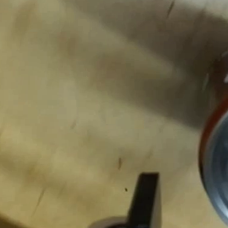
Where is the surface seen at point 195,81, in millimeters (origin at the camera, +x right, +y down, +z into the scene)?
(43, -17, 230)

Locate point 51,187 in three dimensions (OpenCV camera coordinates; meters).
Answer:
(-0.035, 0.042, 0.261)

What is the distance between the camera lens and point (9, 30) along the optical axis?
245 millimetres

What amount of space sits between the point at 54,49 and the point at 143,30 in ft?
0.156

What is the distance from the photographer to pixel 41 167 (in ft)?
0.851

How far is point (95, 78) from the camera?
0.241 metres

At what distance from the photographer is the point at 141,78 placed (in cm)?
23.6

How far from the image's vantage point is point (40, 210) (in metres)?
0.265

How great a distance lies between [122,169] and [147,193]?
0.114m

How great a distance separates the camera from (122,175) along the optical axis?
252 millimetres

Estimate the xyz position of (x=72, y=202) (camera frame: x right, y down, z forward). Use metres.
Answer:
(-0.023, 0.051, 0.261)

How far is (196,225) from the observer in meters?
0.251

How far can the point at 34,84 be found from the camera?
0.249m

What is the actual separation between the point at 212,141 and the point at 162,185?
119mm

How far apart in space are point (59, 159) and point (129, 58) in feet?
0.229

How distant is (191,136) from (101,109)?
51 millimetres

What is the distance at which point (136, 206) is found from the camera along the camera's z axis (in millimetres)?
130

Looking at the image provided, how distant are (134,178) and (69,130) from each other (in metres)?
0.044
